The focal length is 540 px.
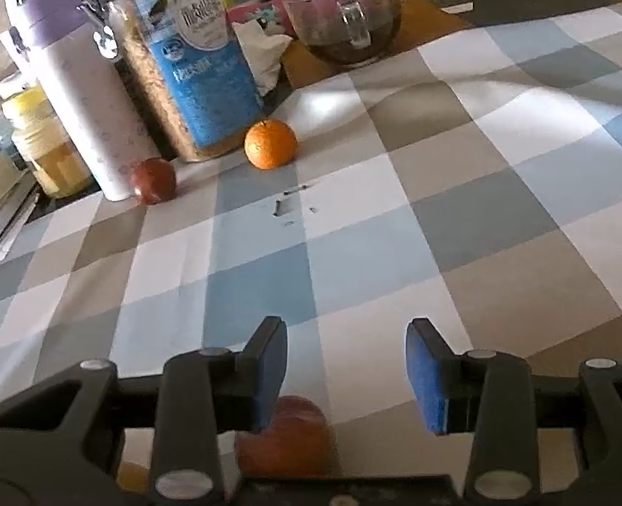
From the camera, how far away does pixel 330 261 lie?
0.294 metres

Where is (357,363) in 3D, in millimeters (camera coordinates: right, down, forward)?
(20, 48, 233)

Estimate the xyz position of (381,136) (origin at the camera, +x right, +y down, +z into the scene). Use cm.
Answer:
(5.0, -8.2, 37.6)

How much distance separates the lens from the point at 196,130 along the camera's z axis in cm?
42.6

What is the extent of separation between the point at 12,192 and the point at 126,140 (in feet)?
0.741

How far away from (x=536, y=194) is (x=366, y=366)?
0.129 meters

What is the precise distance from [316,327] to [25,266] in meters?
0.310

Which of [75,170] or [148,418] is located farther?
[75,170]

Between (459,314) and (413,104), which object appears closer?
(459,314)

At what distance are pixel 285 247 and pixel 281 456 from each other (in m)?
0.158

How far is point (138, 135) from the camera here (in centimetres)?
44.3

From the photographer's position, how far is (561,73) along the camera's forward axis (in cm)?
35.3

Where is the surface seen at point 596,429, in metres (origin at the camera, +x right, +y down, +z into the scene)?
(0.041, 0.027, 0.069)

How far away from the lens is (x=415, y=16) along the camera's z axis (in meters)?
0.481

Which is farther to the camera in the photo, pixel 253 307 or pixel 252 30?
pixel 252 30

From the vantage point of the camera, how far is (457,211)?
0.932 feet

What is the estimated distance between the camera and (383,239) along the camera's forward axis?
291 millimetres

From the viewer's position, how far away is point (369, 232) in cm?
29.9

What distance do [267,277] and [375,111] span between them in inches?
6.69

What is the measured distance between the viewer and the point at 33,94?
46.2cm

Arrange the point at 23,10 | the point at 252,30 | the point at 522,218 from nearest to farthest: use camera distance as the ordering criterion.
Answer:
the point at 522,218, the point at 23,10, the point at 252,30

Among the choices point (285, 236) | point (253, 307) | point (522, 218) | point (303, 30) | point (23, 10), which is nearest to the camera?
point (522, 218)

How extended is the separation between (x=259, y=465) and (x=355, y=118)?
0.293 meters
